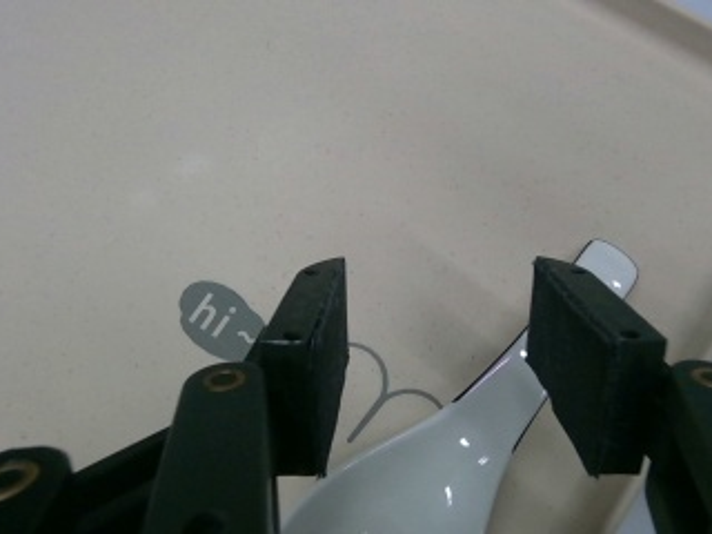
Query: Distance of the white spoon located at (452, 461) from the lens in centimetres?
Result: 12.0
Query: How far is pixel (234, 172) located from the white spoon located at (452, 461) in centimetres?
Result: 11.2
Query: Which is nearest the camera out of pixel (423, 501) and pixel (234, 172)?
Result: pixel (423, 501)
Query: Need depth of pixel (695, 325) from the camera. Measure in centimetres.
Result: 13.0
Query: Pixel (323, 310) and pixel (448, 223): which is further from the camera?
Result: pixel (448, 223)
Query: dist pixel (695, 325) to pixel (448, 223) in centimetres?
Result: 7.7
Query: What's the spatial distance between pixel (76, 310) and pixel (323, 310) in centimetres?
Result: 10.5
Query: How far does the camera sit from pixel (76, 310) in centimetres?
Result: 15.2
